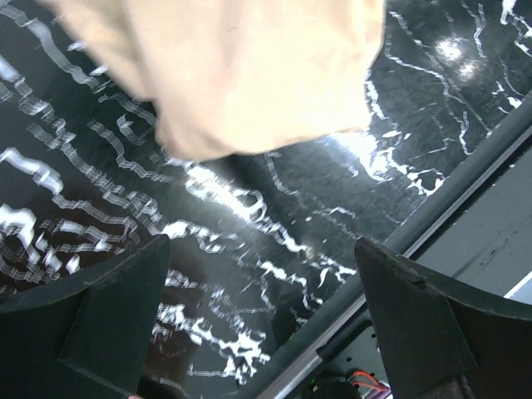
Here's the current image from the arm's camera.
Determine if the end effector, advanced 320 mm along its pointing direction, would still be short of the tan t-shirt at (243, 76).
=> No.
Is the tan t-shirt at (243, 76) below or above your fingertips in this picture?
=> Above.
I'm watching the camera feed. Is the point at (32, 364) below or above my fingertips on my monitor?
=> Below.
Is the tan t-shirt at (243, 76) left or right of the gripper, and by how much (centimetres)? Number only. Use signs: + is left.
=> +1.6
